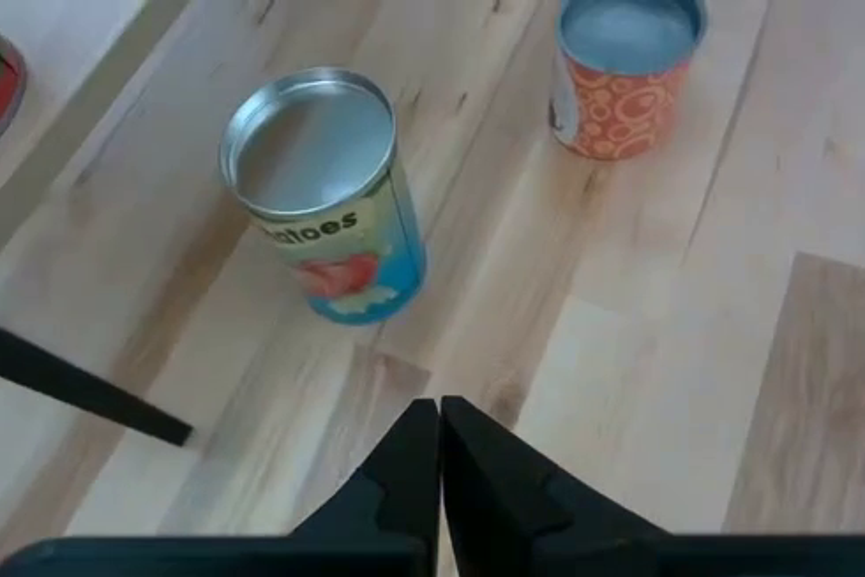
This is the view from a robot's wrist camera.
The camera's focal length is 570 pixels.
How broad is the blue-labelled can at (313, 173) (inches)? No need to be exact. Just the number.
2

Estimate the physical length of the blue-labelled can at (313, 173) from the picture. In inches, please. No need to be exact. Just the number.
4

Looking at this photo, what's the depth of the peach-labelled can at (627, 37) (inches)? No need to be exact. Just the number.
10

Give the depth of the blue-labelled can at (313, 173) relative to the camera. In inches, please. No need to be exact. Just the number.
8

